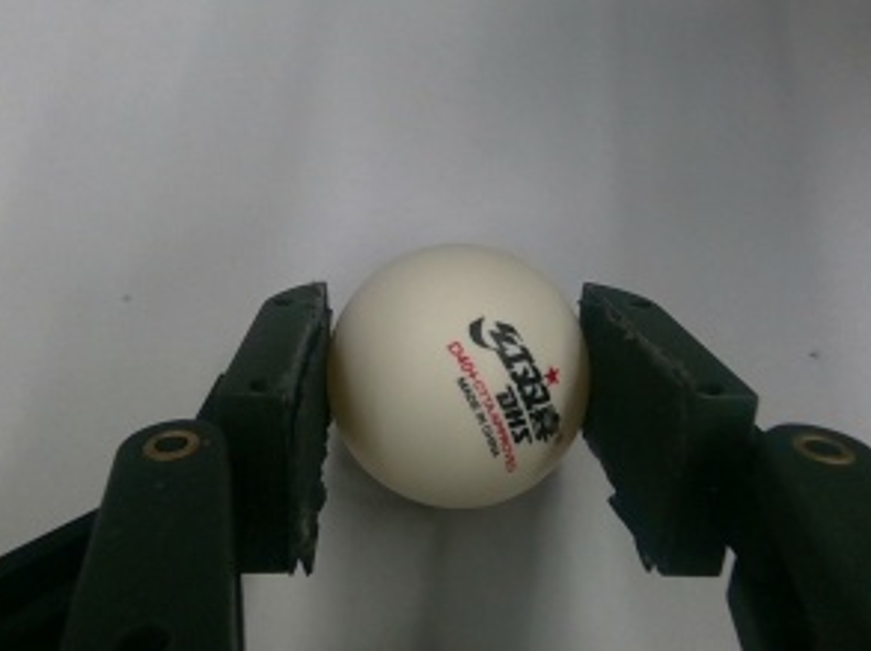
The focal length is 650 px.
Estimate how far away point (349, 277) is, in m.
0.129
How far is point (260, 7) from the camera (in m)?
0.157
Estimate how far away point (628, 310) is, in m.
0.082
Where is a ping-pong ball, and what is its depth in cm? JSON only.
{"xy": [456, 355], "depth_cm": 7.2}
